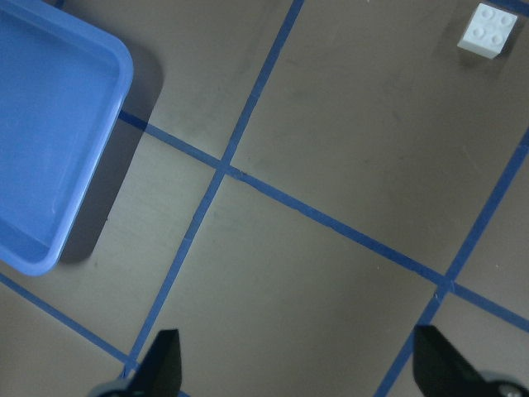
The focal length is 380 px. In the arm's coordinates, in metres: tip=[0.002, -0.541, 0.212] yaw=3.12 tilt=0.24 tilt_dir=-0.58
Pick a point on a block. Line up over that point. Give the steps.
Block: pixel (489, 28)
Where the gripper would land: (325, 260)
Error right in the picture ≈ 0.141 m
Error up in the picture ≈ 0.195 m
Picture right, in the arm's axes = (cos(yaw), sin(yaw)) = (cos(3.12), sin(3.12)) = (-1.000, 0.022)
Picture up, in the arm's axes = (-sin(yaw), cos(yaw)) = (-0.022, -1.000)
Move = error right × picture right + error up × picture up = 0.141 × (-1.000, 0.022) + 0.195 × (-0.022, -1.000) = (-0.145, -0.192) m
New position = tip + move = (0.002, -0.541) + (-0.145, -0.192) = (-0.143, -0.733) m
Length of the move = √((-0.145)² + (-0.192)²) = 0.241 m
Already lined up (within 0.02 m)? 0.241 ≥ 0.02, so no
